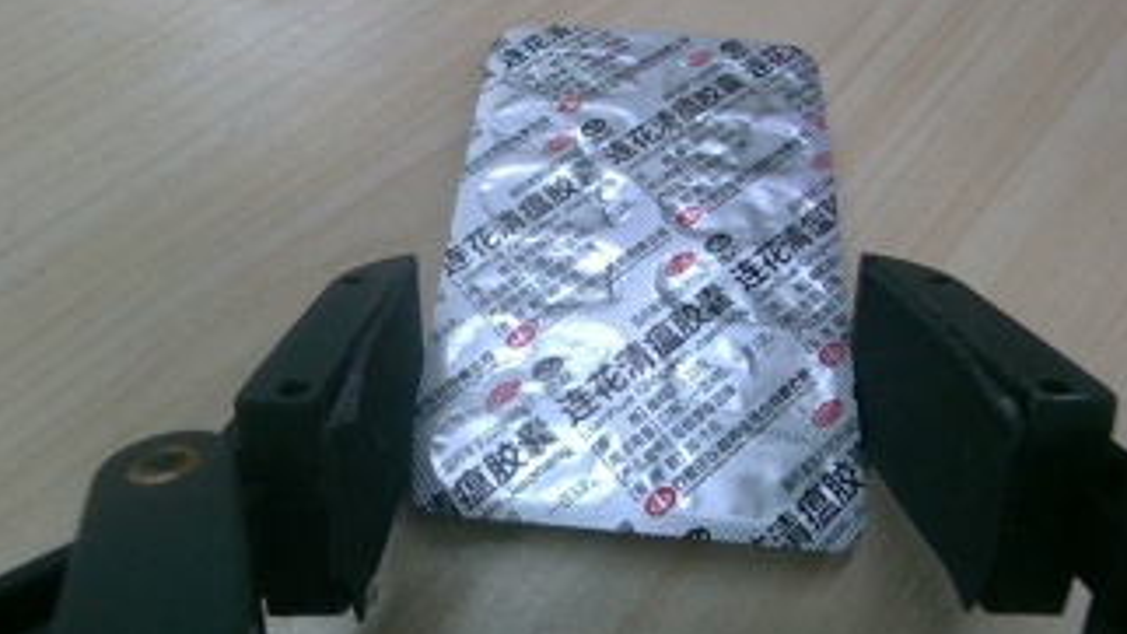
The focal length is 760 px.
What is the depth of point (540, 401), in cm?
8.8
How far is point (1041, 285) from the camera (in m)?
0.119
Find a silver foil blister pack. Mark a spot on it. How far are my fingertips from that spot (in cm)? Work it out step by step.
Where the fingertips would meet: at (628, 313), depth ≈ 11.4 cm
Silver foil blister pack: at (638, 411), depth ≈ 8.7 cm
Ahead = object depth - fingertip depth = 8.7 - 11.4 = -2.7 cm
Right of the fingertips ≈ -0.1 cm
Down from the fingertips ≈ 1.0 cm
Distance = sqrt(ahead^2 + right^2 + down^2) = sqrt((-2.7)^2 + (-0.1)^2 + 1.0^2) = 2.9 cm
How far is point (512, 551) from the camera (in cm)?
9.9
